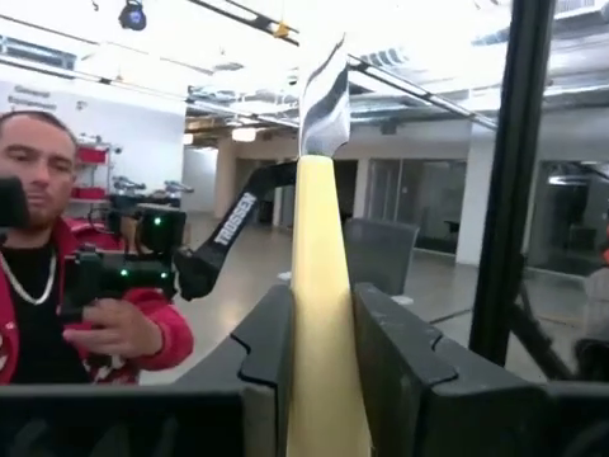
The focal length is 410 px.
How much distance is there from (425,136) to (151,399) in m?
5.446

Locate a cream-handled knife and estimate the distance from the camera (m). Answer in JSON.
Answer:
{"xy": [317, 254], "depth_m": 0.114}

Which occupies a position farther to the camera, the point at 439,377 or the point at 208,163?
the point at 208,163

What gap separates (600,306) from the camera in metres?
2.273

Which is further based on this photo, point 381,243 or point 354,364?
point 381,243

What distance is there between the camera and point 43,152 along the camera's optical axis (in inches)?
23.90

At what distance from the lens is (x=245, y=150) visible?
209.68 inches

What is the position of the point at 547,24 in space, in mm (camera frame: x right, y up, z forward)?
(262, 220, 461)

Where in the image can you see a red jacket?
(10, 316)

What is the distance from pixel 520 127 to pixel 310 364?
1.560ft

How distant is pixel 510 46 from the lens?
18.97 inches

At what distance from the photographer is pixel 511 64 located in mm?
478

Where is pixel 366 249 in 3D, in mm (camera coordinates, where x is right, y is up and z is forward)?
(336, -117, 2307)

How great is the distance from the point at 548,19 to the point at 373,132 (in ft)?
16.106

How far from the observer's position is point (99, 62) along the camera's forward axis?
477.5 cm

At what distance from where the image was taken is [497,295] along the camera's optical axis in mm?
495

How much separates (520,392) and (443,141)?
5.457 m

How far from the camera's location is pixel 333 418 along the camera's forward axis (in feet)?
0.270
